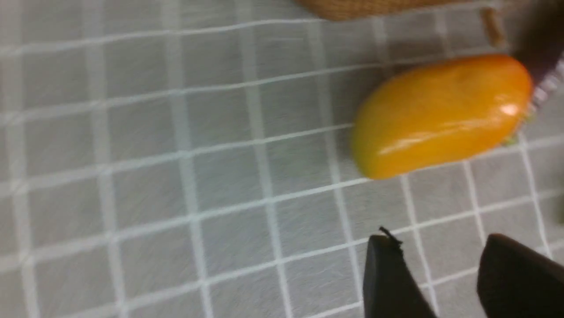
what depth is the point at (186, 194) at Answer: Close to 10.0 inches.
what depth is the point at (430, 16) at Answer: Close to 11.6 inches.
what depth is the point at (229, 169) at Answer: Close to 10.2 inches.
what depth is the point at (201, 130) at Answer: Close to 10.2 inches.
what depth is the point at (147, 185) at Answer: Close to 9.9 inches.
